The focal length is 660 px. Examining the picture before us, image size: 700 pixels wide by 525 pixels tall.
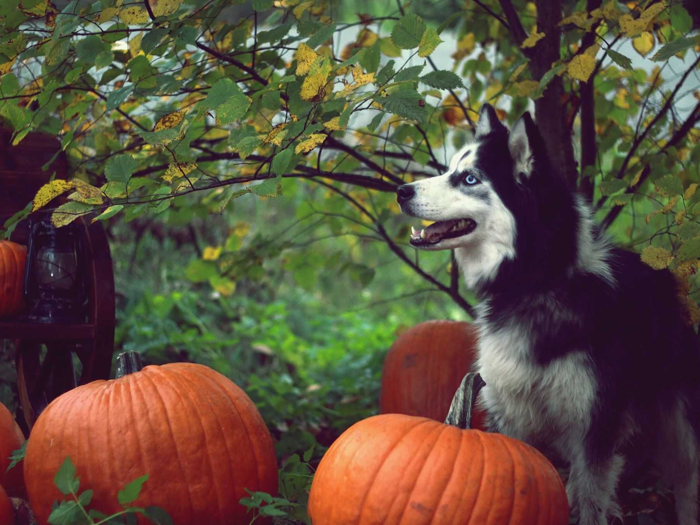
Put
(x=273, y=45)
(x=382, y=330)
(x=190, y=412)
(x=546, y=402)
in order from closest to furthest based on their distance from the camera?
(x=190, y=412)
(x=546, y=402)
(x=273, y=45)
(x=382, y=330)

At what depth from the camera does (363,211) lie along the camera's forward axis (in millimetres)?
3214

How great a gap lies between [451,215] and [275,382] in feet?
7.63

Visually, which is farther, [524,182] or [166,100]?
[166,100]

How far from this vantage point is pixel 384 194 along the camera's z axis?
348cm

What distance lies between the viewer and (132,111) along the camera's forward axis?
3219 millimetres

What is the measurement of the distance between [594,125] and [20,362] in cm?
268

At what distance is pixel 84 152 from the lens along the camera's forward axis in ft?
9.88

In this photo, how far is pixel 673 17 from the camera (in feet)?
8.35

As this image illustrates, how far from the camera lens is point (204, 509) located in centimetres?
186

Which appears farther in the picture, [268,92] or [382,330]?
[382,330]

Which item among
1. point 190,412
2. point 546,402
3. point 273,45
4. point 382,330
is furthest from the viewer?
point 382,330

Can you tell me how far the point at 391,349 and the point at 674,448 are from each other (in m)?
1.38

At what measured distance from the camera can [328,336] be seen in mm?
5939

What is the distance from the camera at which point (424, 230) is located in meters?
2.39

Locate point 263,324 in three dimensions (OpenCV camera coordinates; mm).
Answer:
(-663, 477, 5062)

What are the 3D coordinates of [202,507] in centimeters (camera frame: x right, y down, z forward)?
(-41, 68, 185)

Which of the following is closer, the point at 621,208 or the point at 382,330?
the point at 621,208

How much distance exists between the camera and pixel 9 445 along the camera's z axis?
213 centimetres

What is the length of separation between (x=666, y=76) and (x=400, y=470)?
5.47 metres

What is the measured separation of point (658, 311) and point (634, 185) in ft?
2.01

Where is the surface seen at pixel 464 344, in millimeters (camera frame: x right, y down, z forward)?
(556, 397, 3234)

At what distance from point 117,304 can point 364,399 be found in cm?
184
